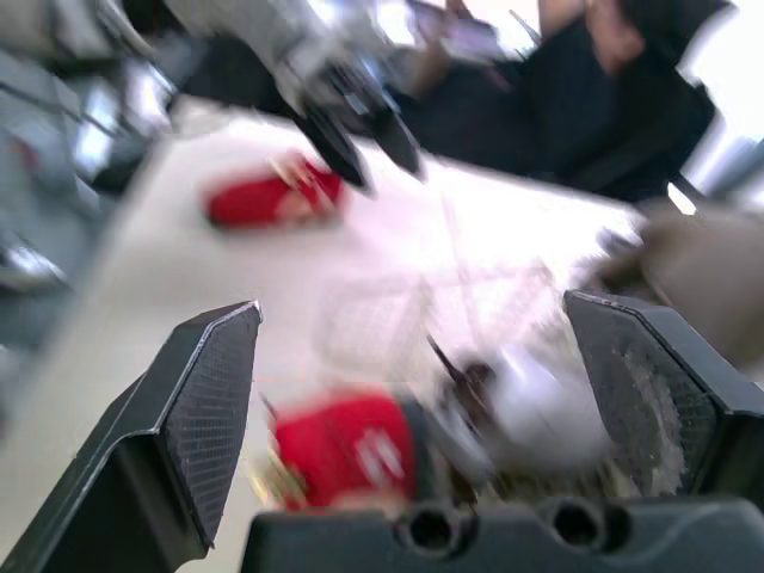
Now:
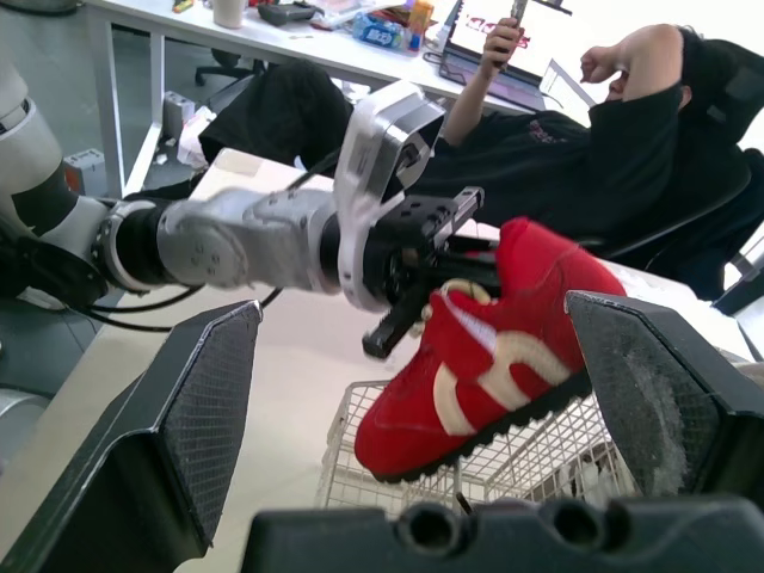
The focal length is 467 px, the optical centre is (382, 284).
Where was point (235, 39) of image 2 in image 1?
out of view
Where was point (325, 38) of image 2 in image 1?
out of view
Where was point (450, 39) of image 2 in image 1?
out of view
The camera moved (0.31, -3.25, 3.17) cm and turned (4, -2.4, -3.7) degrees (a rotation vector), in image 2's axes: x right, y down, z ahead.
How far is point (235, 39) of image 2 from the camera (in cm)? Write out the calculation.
In image 1: out of view, so can't triangulate
Estimated depth ≈ 107.6 cm
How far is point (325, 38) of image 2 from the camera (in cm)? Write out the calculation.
In image 1: out of view, so can't triangulate
Estimated depth ≈ 122.2 cm
